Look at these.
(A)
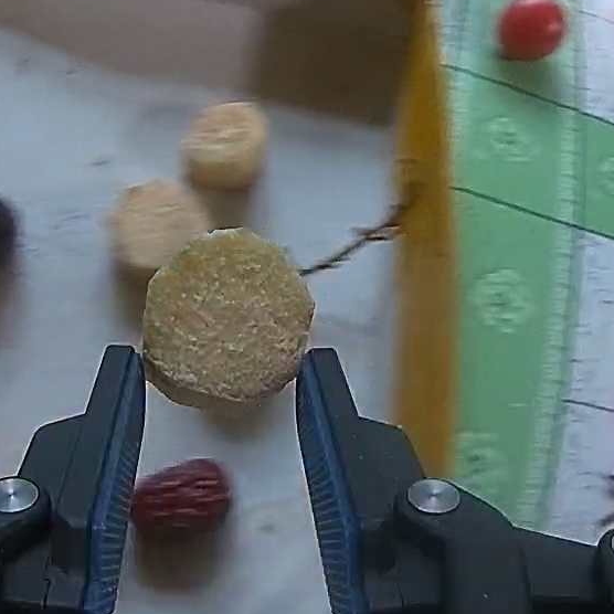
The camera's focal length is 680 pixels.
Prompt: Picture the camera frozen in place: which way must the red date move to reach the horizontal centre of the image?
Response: right

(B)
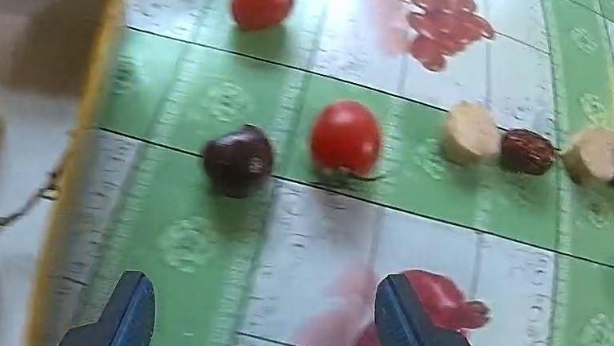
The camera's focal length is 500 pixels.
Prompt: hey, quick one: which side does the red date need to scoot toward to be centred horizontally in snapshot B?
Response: left

